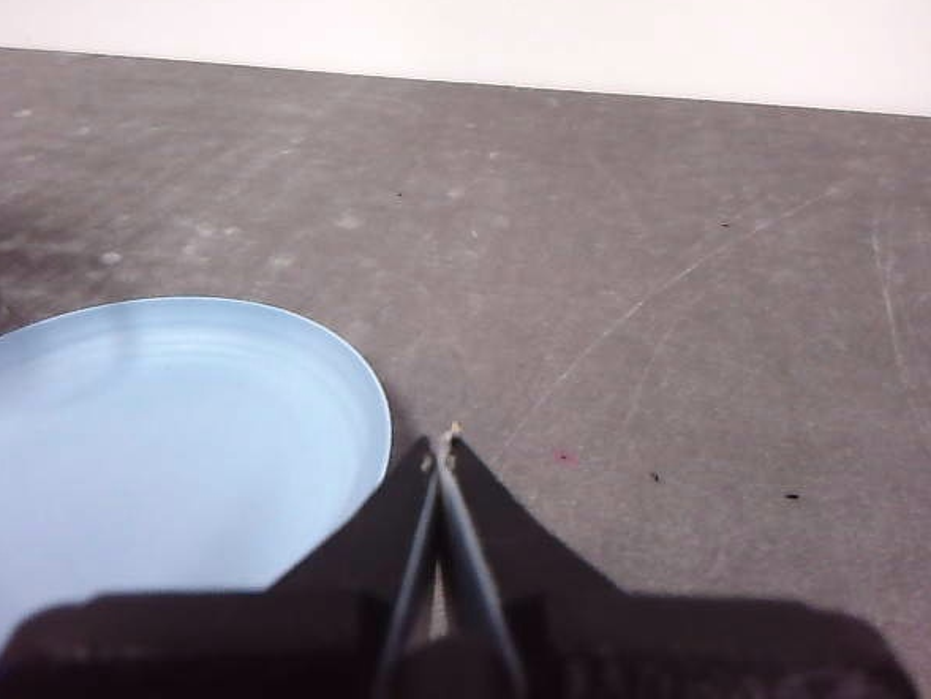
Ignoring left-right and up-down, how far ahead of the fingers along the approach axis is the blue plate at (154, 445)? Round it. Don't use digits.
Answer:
Fourteen centimetres.
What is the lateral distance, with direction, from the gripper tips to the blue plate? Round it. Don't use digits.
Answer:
Twelve centimetres left.
